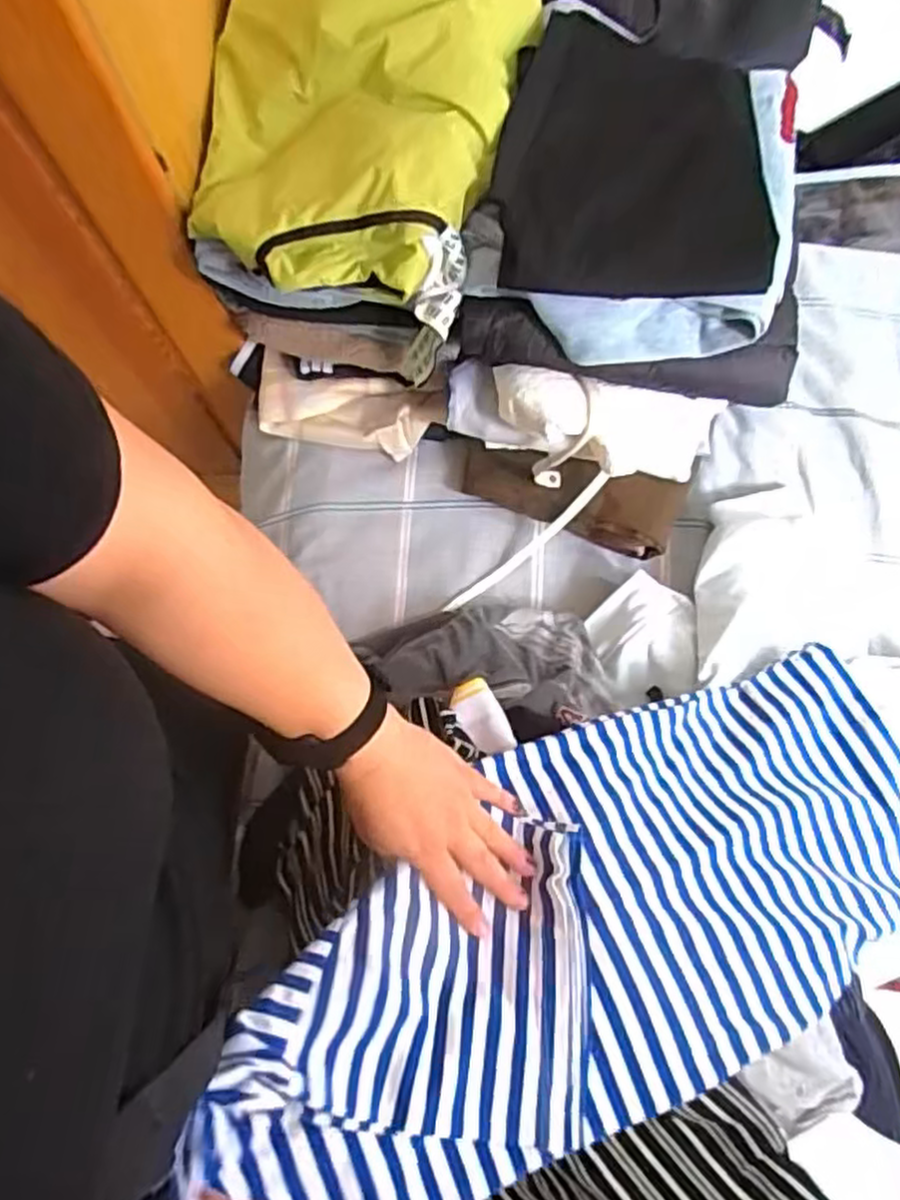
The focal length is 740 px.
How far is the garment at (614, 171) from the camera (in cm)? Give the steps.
Edges: (485, 197), (769, 197)
True span ~ 22.7 cm
Span in pixels = 769 - 485 = 284 px
Depth = focal length * true span / span in pixels = 740 * 22.7 / 284 = 59.1 cm
